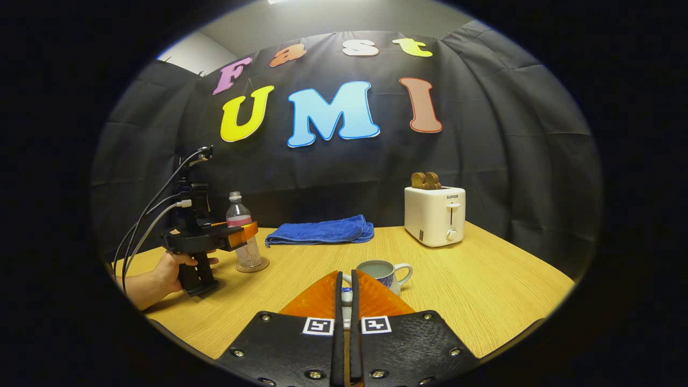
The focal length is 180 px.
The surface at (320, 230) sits 21 inches from the camera.
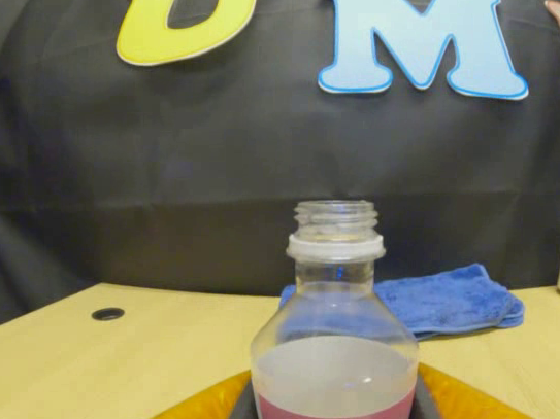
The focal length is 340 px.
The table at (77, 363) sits 13 inches from the camera.
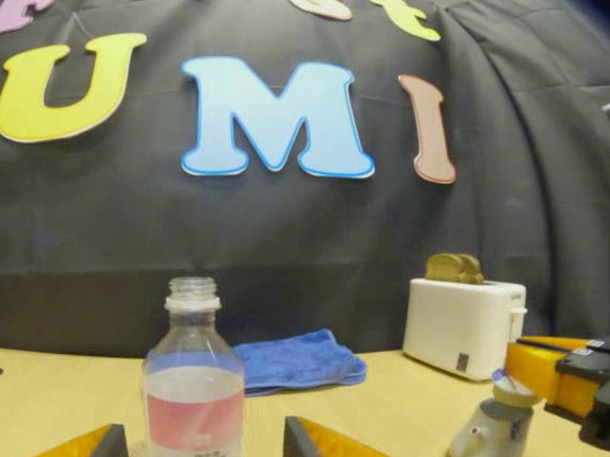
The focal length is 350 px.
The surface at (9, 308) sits 19 inches from the camera.
